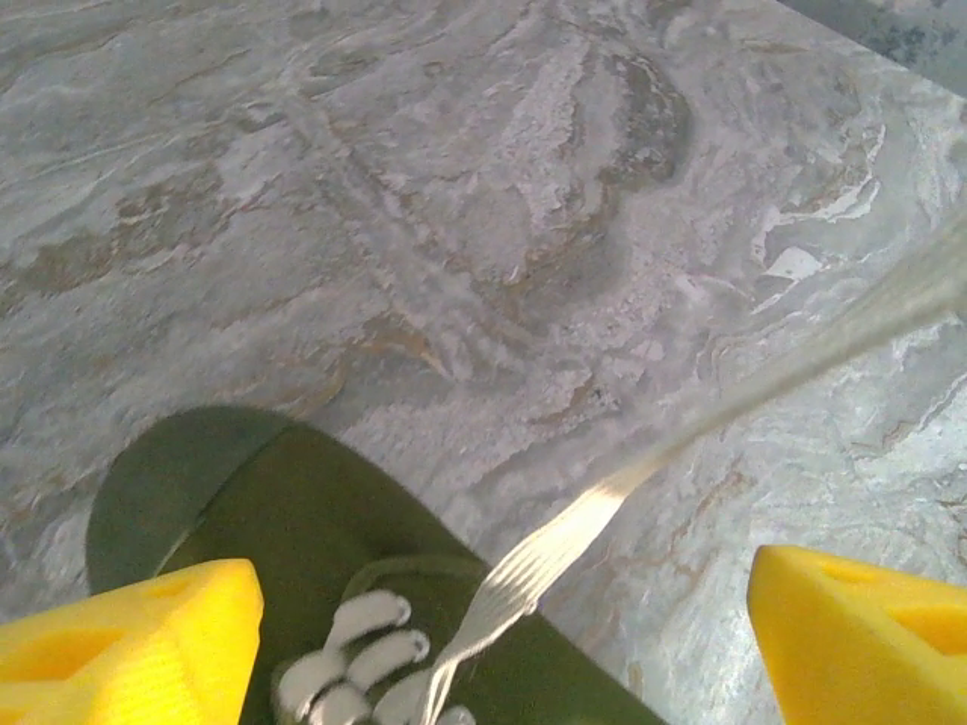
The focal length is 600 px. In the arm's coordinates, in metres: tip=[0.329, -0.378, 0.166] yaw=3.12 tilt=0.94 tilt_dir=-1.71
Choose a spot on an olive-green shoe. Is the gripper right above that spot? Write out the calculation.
Olive-green shoe: at (367, 582)
Spot straight below the gripper: (451, 625)
Error right in the image ≈ -0.025 m
Error up in the image ≈ 0.011 m
Image right, in the arm's axes = (cos(yaw), sin(yaw)) = (cos(3.12), sin(3.12)) = (-1.000, 0.022)
Image up, in the arm's axes = (-sin(yaw), cos(yaw)) = (-0.022, -1.000)
Move = error right × image right + error up × image up = -0.025 × (-1.000, 0.022) + 0.011 × (-0.022, -1.000) = (0.025, -0.012) m
Goal = tip + move = (0.329, -0.378) + (0.025, -0.012) = (0.354, -0.390) m
Distance to move = √(0.025² + (-0.012)²) = 0.028 m
Lined up (within 0.02 m)? 0.028 ≥ 0.02, so no
